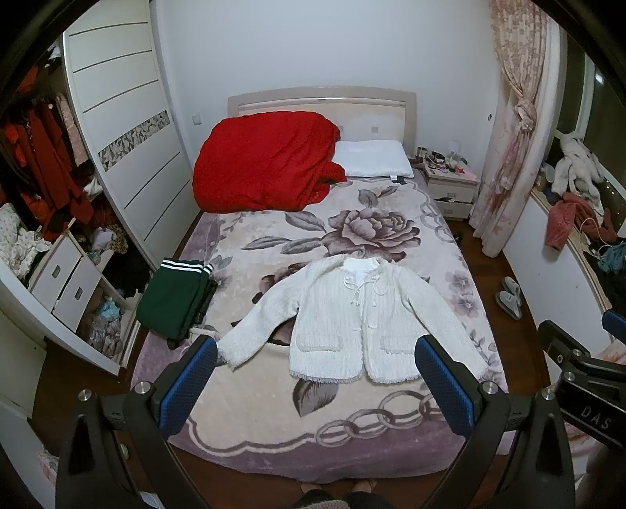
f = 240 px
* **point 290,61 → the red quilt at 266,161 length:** 0.97 m.
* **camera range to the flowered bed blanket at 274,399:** 0.73 m.
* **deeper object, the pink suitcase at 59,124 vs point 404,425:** No pink suitcase in this image.
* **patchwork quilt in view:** No.
